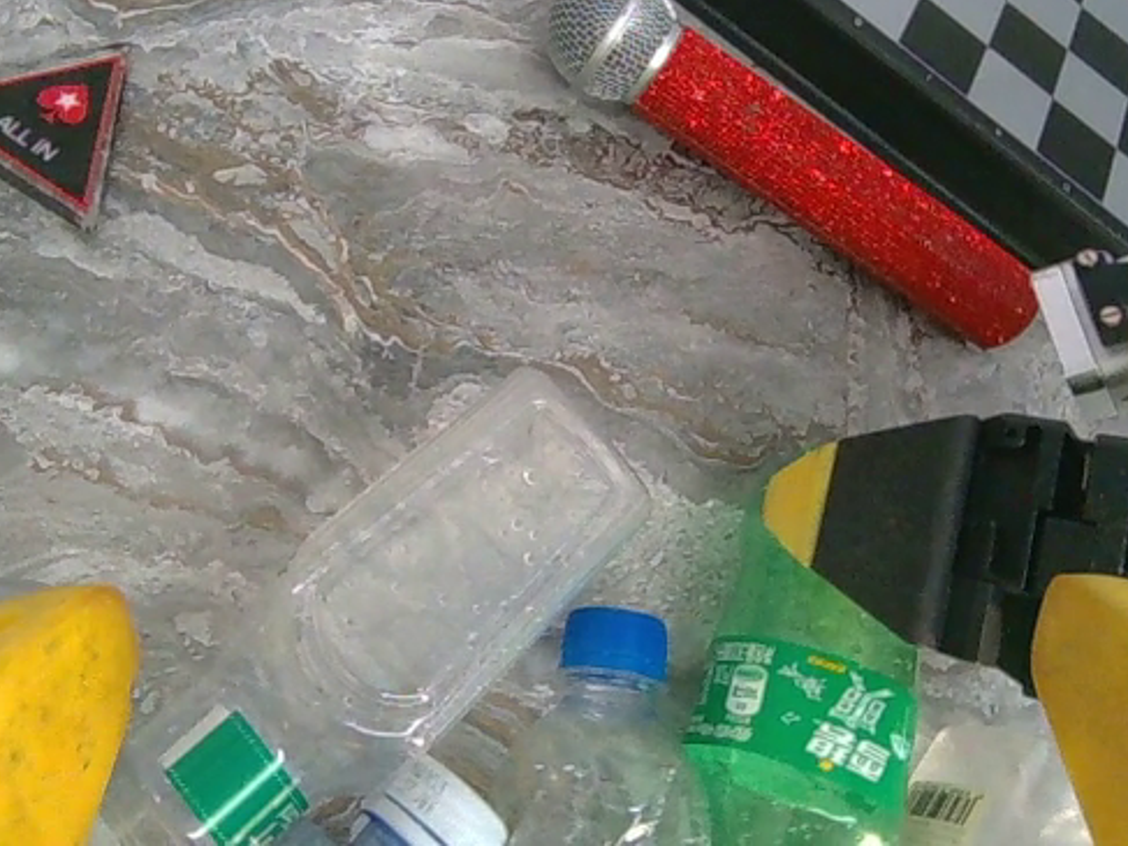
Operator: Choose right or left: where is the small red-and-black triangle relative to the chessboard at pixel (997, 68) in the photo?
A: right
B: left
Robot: B: left
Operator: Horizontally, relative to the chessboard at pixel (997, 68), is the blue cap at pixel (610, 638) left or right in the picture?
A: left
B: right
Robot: A: left
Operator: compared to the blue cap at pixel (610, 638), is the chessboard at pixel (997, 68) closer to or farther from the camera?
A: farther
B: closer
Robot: A: farther
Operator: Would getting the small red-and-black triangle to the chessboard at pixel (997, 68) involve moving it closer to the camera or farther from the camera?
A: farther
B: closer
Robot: A: farther
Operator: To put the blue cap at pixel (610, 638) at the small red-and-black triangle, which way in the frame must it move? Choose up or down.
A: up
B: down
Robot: A: up
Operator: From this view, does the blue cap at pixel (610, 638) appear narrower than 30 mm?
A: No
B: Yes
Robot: B: Yes
